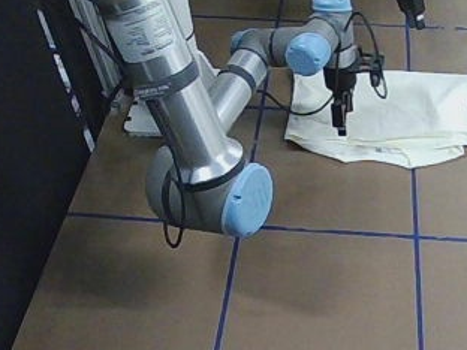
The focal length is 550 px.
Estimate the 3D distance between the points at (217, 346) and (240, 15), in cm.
110.8
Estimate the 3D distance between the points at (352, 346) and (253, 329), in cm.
19.9
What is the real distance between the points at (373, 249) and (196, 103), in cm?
58.5
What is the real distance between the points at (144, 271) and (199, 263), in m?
0.118
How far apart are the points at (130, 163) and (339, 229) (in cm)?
54.6
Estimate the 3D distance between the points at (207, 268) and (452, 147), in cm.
67.5
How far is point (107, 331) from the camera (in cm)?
109.9
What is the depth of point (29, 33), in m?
1.126
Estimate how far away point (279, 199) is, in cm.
129.5
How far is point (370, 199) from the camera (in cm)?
129.6
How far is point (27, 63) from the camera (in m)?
1.129
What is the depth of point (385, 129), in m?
1.425
